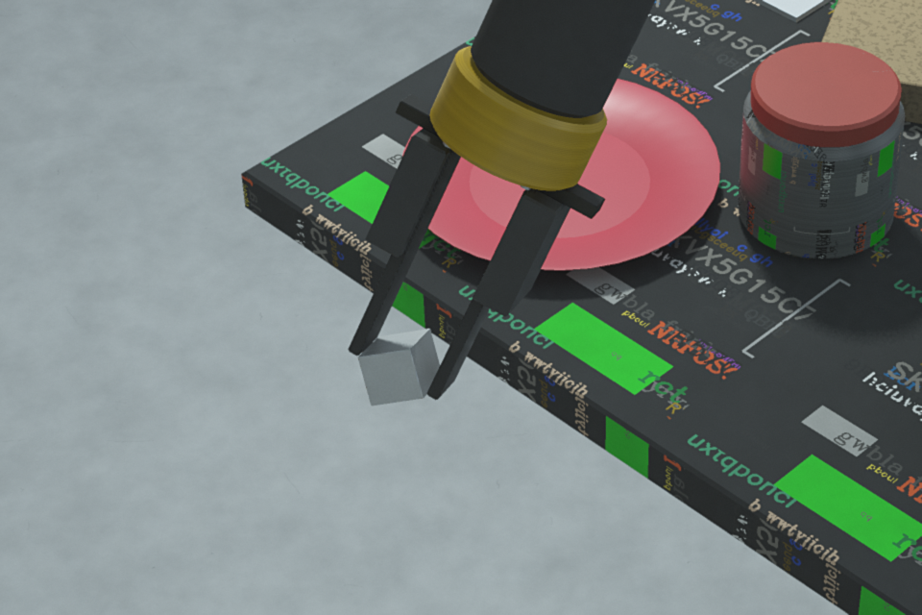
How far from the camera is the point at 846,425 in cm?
124.5

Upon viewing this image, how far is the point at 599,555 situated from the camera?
2235mm

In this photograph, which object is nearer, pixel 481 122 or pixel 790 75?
pixel 481 122

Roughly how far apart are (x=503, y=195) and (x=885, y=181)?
22.4cm

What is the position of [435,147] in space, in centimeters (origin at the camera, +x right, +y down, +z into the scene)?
(-1.0, -6.2, 92.2)

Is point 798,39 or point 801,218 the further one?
point 798,39

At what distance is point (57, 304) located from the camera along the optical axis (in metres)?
2.534

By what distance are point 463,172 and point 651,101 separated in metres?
0.128

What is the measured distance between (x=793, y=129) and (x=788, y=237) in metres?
0.073

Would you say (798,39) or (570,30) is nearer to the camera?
(570,30)

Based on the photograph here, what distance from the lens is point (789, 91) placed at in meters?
1.307

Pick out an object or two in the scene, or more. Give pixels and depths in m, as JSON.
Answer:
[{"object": "jar", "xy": [820, 151], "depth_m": 1.292}]

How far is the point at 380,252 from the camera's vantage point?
1.364 meters

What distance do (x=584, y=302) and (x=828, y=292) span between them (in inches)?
5.38

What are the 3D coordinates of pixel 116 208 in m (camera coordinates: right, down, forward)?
(-0.386, -0.112, 2.654)

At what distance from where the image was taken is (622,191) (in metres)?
1.391

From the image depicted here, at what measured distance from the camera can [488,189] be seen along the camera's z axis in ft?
4.583

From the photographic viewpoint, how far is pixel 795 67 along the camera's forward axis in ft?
4.342
